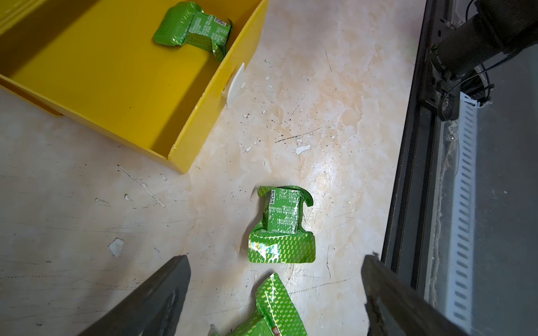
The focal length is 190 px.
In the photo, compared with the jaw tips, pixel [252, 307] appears lower.
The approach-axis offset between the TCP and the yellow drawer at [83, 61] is 15 cm.
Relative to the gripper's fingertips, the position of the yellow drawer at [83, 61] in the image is higher.
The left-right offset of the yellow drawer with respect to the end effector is 19 cm left.
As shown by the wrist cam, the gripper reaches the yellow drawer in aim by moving up.
